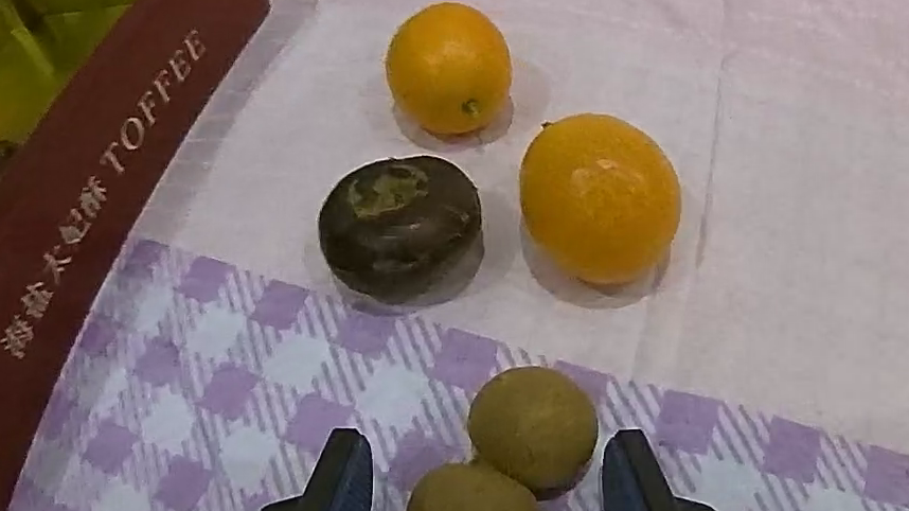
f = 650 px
If a robot that mixes up left and right were told to grab the one on the left in this view, which of the orange citrus fruit at (598, 189) or the dark brown round fruit at (397, 223) would it grab?
=> the orange citrus fruit
Scanning the image column by column from left to right, which do you reach first, the dark brown round fruit at (397, 223) or the orange citrus fruit at (598, 189)?
=> the dark brown round fruit
